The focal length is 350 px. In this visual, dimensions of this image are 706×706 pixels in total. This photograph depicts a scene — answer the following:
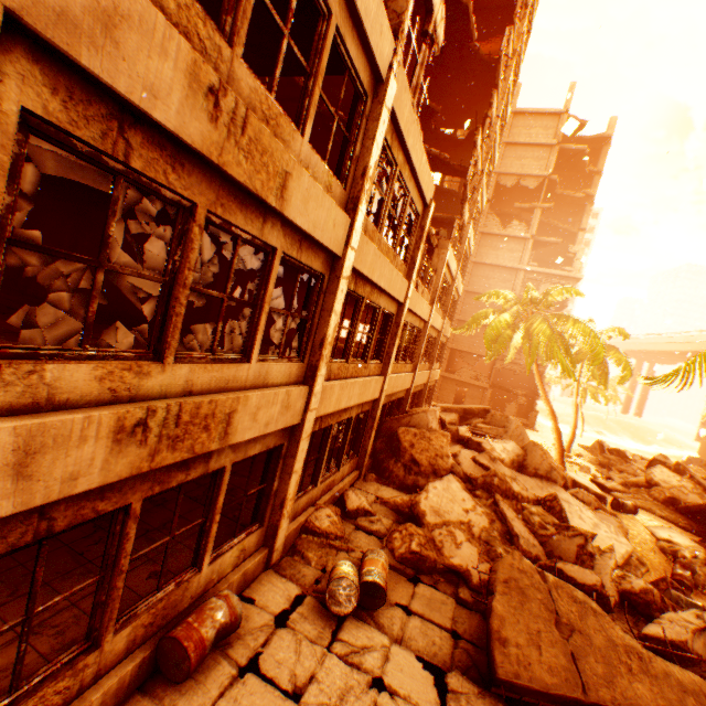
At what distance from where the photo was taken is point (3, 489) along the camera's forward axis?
93.5 inches

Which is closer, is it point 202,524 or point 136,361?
point 136,361

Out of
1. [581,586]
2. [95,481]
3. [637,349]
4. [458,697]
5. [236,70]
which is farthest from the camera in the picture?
[637,349]

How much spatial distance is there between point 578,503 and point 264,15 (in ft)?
52.3

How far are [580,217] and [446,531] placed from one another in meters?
42.0

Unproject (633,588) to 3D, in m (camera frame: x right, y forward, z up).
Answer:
(5.73, 7.21, -4.81)

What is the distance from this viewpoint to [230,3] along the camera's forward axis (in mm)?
3209

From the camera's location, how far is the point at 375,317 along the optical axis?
9.30 meters

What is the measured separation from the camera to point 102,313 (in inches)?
374

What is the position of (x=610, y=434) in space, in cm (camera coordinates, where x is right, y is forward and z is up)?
(4725, 6475, -1487)

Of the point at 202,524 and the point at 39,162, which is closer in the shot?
the point at 202,524

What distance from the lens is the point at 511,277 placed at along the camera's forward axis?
1419 inches

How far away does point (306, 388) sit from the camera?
6.18 metres

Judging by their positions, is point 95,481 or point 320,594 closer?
point 95,481

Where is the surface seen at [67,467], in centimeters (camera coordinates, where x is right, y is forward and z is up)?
(-221, 273, -88)

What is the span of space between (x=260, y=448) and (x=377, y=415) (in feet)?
19.9

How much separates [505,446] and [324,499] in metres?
8.58

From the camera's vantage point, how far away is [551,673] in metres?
5.03

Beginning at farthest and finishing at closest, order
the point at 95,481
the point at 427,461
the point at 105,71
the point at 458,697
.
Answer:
the point at 427,461
the point at 458,697
the point at 95,481
the point at 105,71

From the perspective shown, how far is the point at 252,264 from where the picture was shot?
12805 millimetres

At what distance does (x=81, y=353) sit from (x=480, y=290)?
124 feet

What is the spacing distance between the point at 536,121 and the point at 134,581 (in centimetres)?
4595

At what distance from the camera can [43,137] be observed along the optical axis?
7.42 ft
